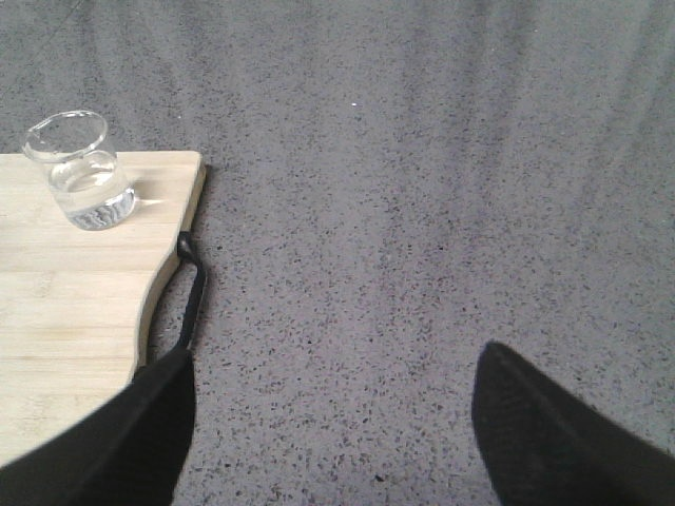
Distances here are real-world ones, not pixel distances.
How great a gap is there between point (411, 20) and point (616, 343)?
41.5 cm

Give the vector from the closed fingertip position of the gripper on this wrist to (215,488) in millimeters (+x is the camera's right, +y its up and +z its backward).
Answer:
(-59, -83, -126)

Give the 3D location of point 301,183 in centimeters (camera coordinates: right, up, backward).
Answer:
(-3.1, 4.4, -39.0)

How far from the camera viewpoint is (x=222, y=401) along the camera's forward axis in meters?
0.272

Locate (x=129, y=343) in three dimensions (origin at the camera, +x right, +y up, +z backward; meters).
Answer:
(-0.114, -0.054, -0.279)

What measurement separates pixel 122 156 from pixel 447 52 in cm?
32.3

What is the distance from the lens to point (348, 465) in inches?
9.75

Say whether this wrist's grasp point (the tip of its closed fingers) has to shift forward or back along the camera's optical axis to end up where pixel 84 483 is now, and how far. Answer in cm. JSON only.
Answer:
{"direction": "back", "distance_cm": 5.2}

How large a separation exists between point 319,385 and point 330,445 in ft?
0.107

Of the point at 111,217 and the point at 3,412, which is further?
the point at 111,217

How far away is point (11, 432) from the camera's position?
0.248 meters

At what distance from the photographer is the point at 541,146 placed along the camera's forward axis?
0.409 m

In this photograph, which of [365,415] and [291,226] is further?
[291,226]

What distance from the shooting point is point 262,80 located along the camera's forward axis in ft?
1.619

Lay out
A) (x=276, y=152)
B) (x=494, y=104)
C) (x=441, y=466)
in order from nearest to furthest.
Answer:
(x=441, y=466), (x=276, y=152), (x=494, y=104)

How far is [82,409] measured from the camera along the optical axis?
0.255 metres

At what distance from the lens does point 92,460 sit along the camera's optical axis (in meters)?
0.071

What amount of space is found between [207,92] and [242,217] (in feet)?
0.580

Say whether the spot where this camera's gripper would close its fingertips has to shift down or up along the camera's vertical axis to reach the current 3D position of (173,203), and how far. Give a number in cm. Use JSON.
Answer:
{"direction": "up", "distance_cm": 5.8}

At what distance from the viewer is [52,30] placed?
1.912 feet

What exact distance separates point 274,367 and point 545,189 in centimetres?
23.1

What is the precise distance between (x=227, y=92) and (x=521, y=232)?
29.5 cm

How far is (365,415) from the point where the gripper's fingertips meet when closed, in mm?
158

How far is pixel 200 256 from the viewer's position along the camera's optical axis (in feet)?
1.124

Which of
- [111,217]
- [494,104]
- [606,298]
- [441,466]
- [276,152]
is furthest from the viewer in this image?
[494,104]

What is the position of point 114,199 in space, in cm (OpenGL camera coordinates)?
(-14.5, 2.7, -33.2)

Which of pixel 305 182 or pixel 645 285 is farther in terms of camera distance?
pixel 305 182
